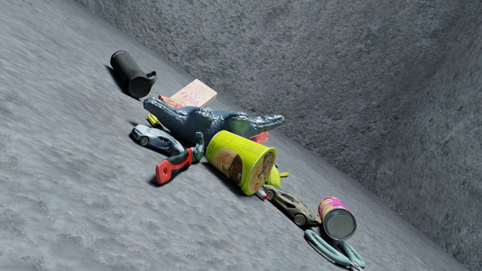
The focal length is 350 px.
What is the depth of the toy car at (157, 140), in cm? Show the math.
Opposite edges: (131, 130), (184, 150)
True size across the line of sight ≈ 10.4 cm
Size in the image = √((184 - 131)² + (150 - 130)²) = 57 px
Distance = focal length · true size / size in the image = 350 · 10.4 / 57 = 63.9 cm
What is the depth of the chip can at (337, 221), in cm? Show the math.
Opposite edges: (320, 201), (351, 237)
True size across the line of sight ≈ 11.2 cm
Size in the image = √((351 - 320)² + (237 - 201)²) = 48 px
Distance = focal length · true size / size in the image = 350 · 11.2 / 48 = 81.7 cm
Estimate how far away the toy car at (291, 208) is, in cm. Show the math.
Opposite edges: (266, 184), (313, 224)
True size across the line of sight ≈ 14.1 cm
Size in the image = √((313 - 266)² + (224 - 184)²) = 62 px
Distance = focal length · true size / size in the image = 350 · 14.1 / 62 = 79.6 cm
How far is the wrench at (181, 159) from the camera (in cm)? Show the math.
Opposite edges: (156, 180), (204, 141)
True size across the line of sight ≈ 11.0 cm
Size in the image = √((204 - 156)² + (180 - 141)²) = 62 px
Distance = focal length · true size / size in the image = 350 · 11.0 / 62 = 62.1 cm
